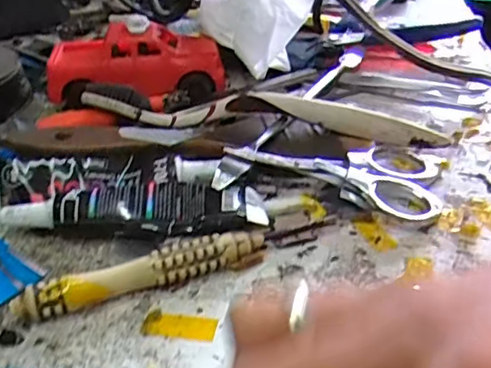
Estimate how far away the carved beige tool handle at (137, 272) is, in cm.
21.1
